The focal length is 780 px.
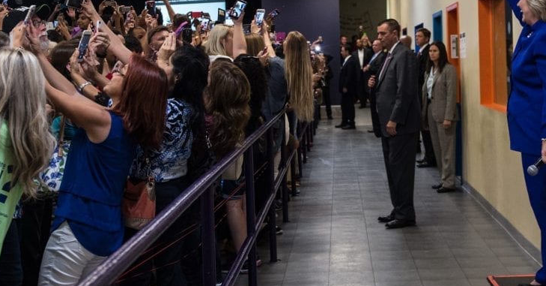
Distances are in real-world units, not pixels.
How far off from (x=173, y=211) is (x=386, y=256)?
11.4 feet

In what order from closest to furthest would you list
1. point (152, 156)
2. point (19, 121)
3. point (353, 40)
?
point (19, 121) → point (152, 156) → point (353, 40)

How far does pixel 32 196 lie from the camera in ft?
7.84

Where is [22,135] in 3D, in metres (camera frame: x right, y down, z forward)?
(-0.74, -0.02, 2.31)

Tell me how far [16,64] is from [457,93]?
20.5ft

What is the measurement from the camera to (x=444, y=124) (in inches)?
308

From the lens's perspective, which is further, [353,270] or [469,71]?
[469,71]

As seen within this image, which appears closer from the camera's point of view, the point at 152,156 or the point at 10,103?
the point at 10,103

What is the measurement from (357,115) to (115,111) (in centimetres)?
1477

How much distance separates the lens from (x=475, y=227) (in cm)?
612

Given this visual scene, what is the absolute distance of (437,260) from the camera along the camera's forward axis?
522 centimetres

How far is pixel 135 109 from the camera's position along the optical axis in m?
2.79

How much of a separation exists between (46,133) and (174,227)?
0.82 m

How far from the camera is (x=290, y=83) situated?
662cm

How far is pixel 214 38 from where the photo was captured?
5.45m

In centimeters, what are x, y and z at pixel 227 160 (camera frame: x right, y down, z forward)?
(-19, 7, 324)

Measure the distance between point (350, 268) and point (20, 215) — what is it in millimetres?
2670

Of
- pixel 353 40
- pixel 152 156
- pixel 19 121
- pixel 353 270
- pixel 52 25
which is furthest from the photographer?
pixel 353 40

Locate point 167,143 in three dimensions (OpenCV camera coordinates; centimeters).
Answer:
(-45, 0, 334)

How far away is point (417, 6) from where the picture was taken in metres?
12.4

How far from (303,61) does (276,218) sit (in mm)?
1387

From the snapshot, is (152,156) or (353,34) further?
(353,34)

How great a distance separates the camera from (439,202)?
721 centimetres
